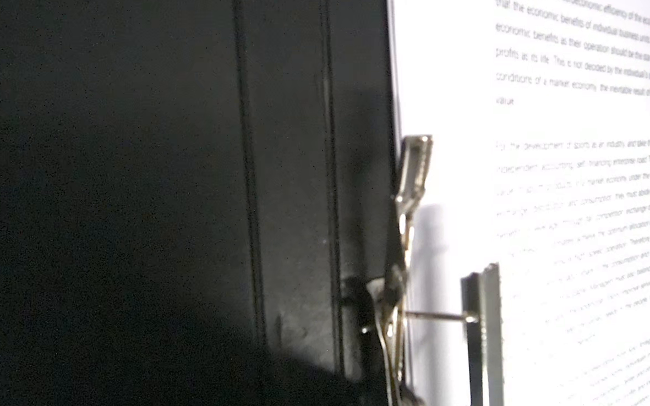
- In terms of distance from the camera, does the spot at column 509, row 367 exceed the spot at column 77, row 307? Reply YES or NO.
- YES
- In terms of distance from the camera, does the spot at column 622, row 289 exceed the spot at column 484, row 307? Reply YES or NO.
- YES
- In terms of distance from the camera, does the spot at column 531, row 320 exceed the spot at column 54, row 113? Reply YES or NO.
- YES
- depth from camera for the spot at column 218, row 165
- about 7.9 centimeters
